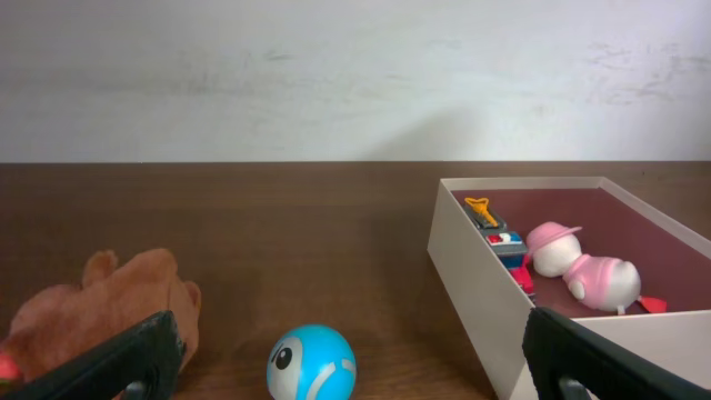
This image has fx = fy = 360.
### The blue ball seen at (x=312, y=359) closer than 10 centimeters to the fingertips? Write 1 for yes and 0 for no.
0

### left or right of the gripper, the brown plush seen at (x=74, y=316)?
Relative to the end effector, the brown plush seen at (x=74, y=316) falls on the left.

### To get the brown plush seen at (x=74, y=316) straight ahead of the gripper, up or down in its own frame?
In the gripper's frame, pointing straight at the brown plush seen at (x=74, y=316) requires the gripper to move down.

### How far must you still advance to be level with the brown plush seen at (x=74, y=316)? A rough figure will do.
The brown plush seen at (x=74, y=316) lies ahead of the gripper tips, along the gripper axis, by 10 centimeters.

